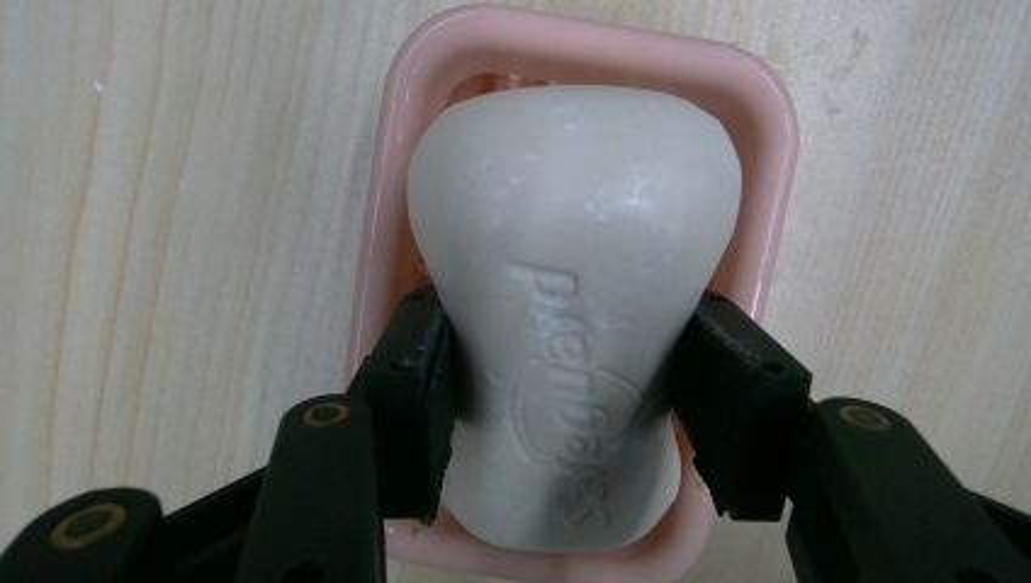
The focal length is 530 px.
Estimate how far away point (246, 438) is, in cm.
15.2
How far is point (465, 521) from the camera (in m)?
0.092
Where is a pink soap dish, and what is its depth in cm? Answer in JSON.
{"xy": [485, 49], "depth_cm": 11.0}
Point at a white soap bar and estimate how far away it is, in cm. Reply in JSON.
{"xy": [575, 180], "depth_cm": 7.1}
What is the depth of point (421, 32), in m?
0.108
